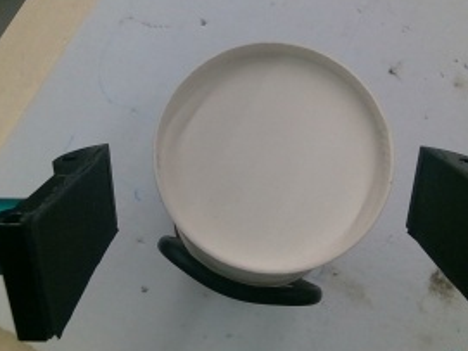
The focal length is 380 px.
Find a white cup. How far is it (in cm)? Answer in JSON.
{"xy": [273, 180], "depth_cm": 8.4}
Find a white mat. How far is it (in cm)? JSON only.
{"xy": [465, 30], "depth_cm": 29.6}
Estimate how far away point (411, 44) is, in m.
0.296
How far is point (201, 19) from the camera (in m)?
0.307
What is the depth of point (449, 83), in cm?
28.7
